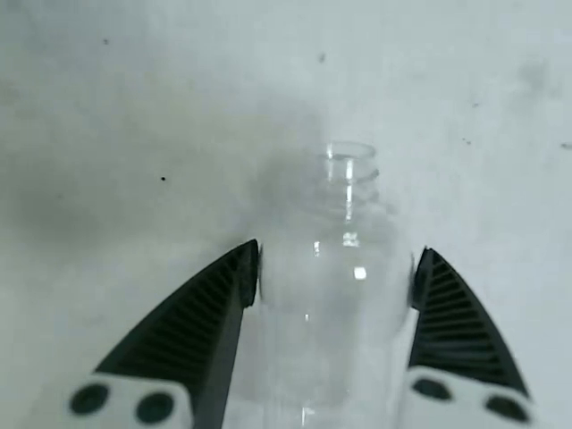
Q1. How much distance separates the camera from the surface at (149, 104), in cm?
A1. 11.9

Q2. the depth at the surface at (121, 107), in cm?
A2. 11.9

Q3. At what distance from the camera does the surface at (445, 143) appear, in cm?
A3. 12.7

Q4. How far from the camera would you say the surface at (373, 177) is, in cm?
A4. 13.1

Q5. Checking: how far is the surface at (271, 102) from my camera right now, in cm?
A5. 12.1

